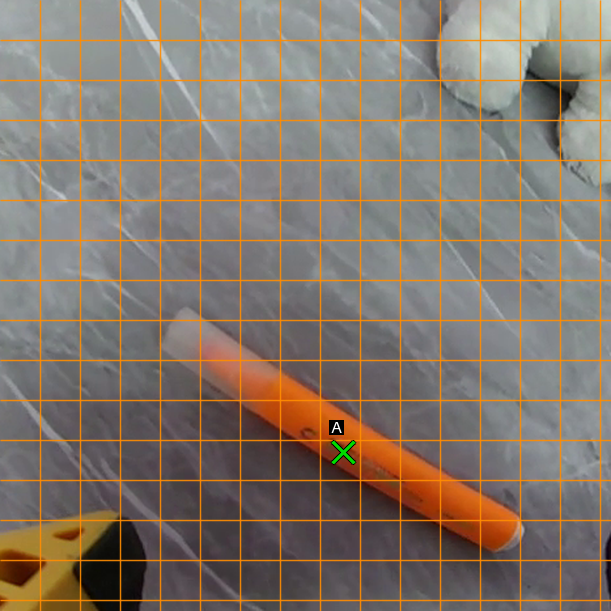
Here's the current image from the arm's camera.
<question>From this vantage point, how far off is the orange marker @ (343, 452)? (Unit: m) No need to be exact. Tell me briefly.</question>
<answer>Estimated at 0.16 m.</answer>
